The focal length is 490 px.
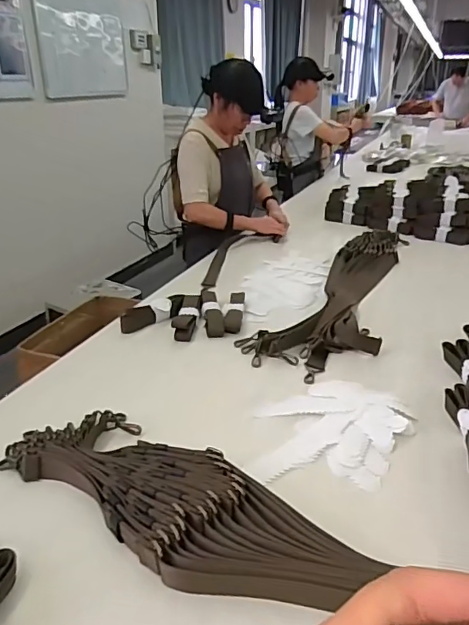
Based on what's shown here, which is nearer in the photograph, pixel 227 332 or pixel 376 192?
pixel 227 332

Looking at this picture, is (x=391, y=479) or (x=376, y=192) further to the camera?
(x=376, y=192)

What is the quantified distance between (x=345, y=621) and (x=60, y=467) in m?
0.614

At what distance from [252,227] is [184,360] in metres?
0.841

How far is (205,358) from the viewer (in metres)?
1.036

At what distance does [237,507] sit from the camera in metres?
0.614

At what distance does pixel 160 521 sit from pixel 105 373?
44.3 cm

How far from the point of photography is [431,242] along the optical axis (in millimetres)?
1757

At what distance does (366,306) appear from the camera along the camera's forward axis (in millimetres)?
1255

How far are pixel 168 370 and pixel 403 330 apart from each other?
53.6 centimetres

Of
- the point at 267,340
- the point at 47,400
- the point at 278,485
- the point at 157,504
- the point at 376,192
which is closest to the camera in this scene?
the point at 157,504

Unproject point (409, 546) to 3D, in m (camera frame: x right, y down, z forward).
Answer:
(0.215, 0.288, 0.607)

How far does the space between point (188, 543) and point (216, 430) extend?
245 mm

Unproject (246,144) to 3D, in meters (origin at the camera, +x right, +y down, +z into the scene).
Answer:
(0.047, -0.655, 1.925)

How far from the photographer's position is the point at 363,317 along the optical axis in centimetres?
119.6

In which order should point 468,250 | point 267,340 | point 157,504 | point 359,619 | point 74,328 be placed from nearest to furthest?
1. point 359,619
2. point 157,504
3. point 267,340
4. point 74,328
5. point 468,250

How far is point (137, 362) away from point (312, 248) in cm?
85.9

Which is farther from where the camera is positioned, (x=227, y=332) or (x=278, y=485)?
(x=227, y=332)

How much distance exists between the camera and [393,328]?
3.713 ft

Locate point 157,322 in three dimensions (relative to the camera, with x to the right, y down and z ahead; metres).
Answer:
(-0.179, 0.024, 1.151)

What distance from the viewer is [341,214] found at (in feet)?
6.705

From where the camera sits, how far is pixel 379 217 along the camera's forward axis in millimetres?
1946

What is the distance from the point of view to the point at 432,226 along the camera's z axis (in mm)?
1823
